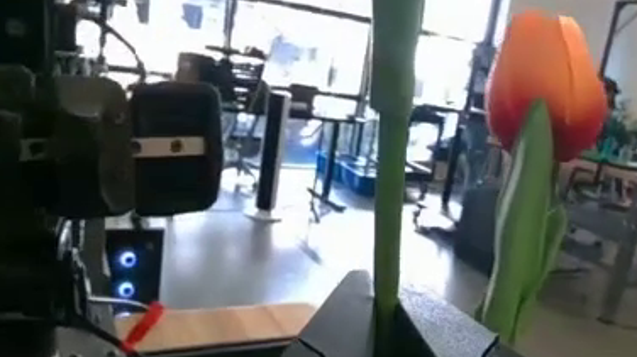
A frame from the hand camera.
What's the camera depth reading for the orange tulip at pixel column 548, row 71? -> Around 0.14 m.
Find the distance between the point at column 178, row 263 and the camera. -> Around 2.80 m.
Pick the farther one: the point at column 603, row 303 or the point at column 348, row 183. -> The point at column 348, row 183.
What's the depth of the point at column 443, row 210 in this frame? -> Around 4.17 m.
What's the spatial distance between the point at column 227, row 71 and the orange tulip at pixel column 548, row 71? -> Around 3.68 m.
